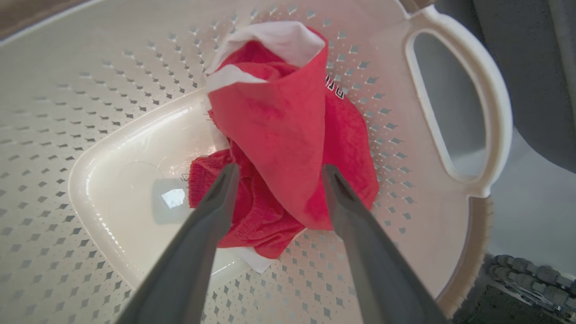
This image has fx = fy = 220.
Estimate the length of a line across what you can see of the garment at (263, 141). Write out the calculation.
Actual size ≈ 15.6 cm
Edge pixels: (189, 176), (349, 101)
Size in the image = √((349 − 189)² + (176 − 101)²) = 177 px
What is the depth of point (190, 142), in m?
0.230
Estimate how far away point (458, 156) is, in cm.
33.0
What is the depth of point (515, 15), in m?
0.222
